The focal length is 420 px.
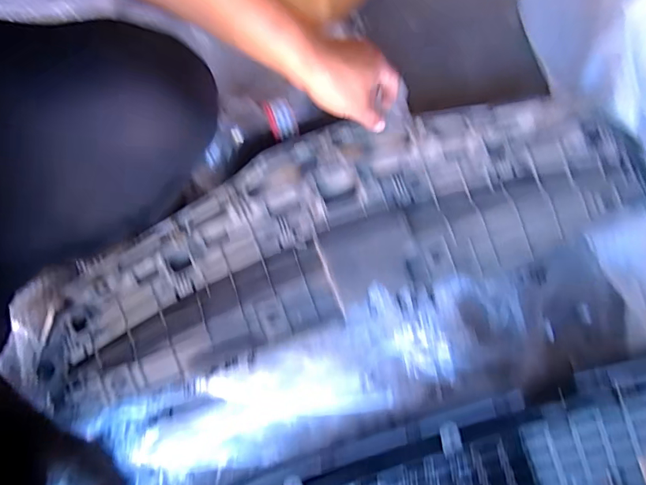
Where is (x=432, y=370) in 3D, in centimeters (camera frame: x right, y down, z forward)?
(15.0, 17.5, 57.5)

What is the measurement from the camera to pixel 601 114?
2.111ft

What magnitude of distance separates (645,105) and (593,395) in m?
0.47

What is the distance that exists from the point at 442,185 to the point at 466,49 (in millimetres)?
259

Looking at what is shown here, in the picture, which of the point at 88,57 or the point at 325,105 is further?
the point at 325,105

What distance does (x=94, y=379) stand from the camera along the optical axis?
603 millimetres

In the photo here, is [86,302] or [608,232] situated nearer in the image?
[86,302]

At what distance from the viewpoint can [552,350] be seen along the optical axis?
622 millimetres

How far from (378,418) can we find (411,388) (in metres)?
0.06

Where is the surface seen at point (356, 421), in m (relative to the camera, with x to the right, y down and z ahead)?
(0.045, 0.241, 0.568)

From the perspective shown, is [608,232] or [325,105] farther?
[608,232]

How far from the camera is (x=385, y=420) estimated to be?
1.848 ft

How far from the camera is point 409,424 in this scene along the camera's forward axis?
0.54 meters

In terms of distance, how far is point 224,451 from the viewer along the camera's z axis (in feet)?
1.89

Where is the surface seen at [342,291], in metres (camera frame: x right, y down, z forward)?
(0.029, 0.072, 0.621)

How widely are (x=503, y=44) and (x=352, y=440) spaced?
0.66 m

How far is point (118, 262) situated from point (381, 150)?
0.40 meters

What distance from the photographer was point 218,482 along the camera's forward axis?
55.7cm

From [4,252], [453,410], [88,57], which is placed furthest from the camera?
[453,410]

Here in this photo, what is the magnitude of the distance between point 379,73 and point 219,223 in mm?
308

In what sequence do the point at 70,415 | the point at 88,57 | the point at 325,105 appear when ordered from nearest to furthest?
1. the point at 88,57
2. the point at 325,105
3. the point at 70,415

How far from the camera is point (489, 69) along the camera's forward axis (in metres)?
0.71

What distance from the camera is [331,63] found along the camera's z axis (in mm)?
406
